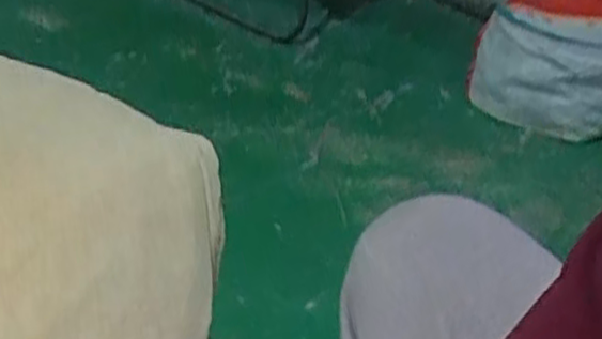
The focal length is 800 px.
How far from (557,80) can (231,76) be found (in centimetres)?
62.7

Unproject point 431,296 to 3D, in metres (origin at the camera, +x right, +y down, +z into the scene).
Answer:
(0.078, 0.076, 0.488)

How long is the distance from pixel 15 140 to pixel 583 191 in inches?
39.13

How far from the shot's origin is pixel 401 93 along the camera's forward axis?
1.57 meters

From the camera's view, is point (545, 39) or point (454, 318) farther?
point (545, 39)

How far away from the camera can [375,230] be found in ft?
1.75

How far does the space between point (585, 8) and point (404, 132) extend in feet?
1.39

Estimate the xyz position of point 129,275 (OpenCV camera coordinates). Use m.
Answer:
(-0.113, 0.070, 0.530)

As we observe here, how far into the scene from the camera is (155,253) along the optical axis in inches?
21.69

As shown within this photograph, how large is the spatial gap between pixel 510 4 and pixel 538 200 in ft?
1.36

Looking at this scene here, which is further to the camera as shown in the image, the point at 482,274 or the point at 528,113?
the point at 528,113

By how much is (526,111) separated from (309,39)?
19.53 inches

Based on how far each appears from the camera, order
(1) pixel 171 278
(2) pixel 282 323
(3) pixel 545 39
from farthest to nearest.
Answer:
(3) pixel 545 39
(2) pixel 282 323
(1) pixel 171 278

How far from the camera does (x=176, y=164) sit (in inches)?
23.55

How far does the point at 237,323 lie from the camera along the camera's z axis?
0.97 m

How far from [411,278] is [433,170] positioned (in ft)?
2.81

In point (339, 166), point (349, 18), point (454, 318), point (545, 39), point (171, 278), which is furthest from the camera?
point (349, 18)

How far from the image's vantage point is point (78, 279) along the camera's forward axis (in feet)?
1.67

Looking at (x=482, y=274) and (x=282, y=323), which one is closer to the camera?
(x=482, y=274)

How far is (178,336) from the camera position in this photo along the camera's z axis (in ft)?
1.72

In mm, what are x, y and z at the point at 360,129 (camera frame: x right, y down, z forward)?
(106, -70, 1424)

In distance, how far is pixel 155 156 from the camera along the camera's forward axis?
1.969 ft

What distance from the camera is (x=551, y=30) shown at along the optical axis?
57.05 inches
